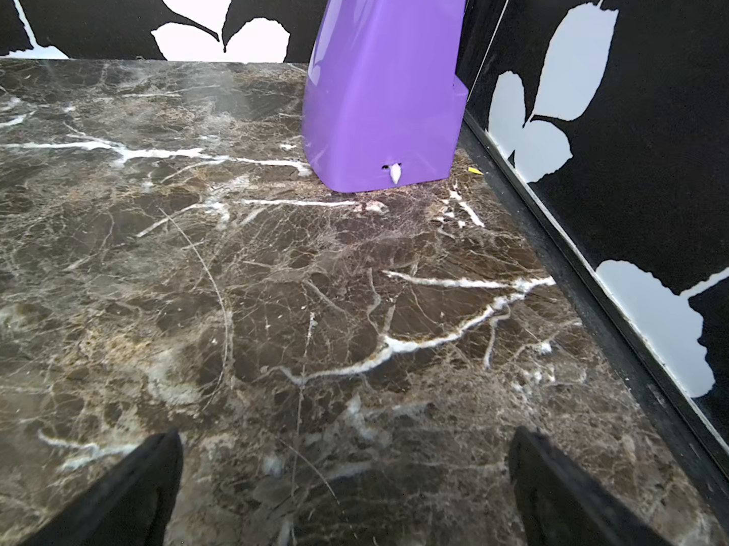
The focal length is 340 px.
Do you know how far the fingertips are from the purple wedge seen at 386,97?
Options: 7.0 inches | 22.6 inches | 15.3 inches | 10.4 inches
7.0 inches
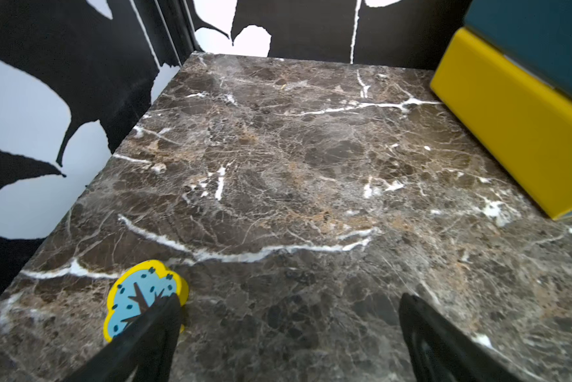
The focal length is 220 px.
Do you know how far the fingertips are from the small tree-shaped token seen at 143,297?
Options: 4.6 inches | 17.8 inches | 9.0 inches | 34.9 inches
4.6 inches
